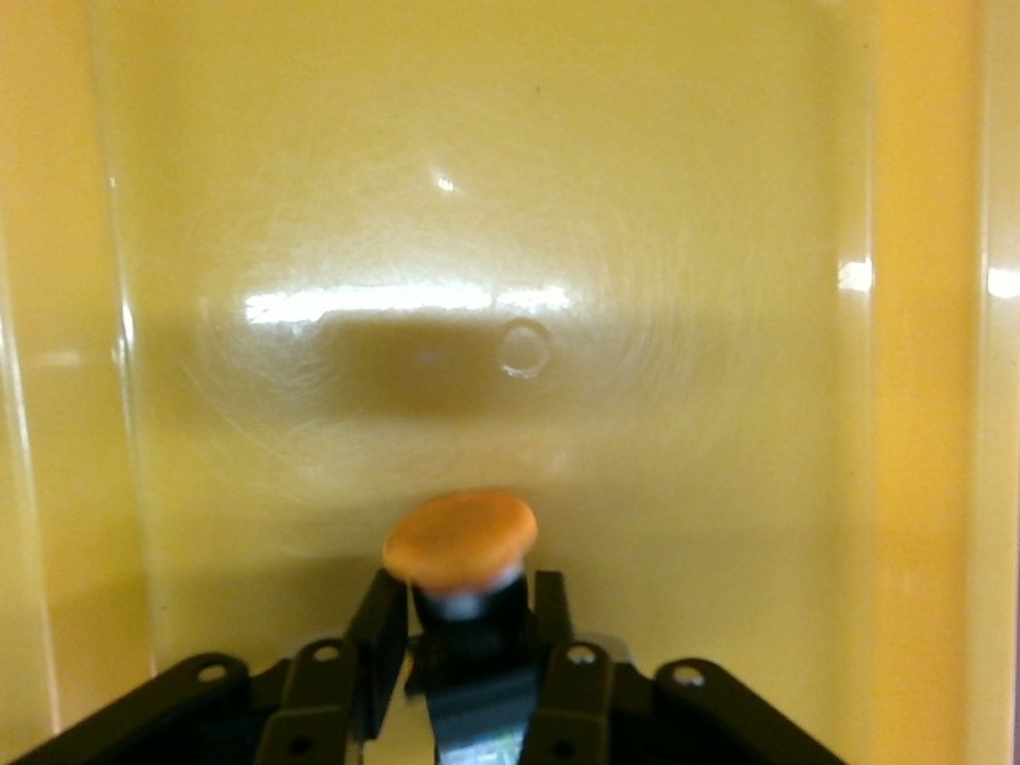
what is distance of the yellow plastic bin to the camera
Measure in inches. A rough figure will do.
roughly 7 inches
